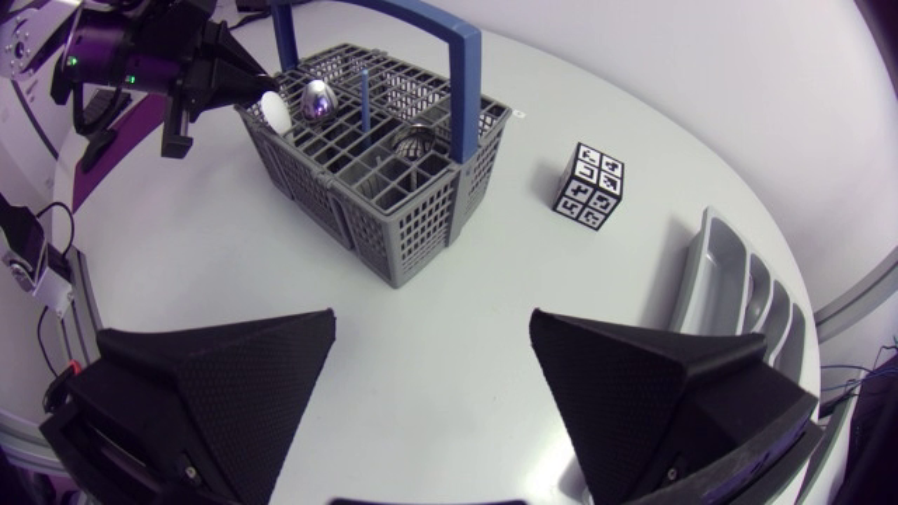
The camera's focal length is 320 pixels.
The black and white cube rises 6 cm from the table.
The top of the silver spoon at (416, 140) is 12 cm above the table.
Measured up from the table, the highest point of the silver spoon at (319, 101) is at 15 cm.
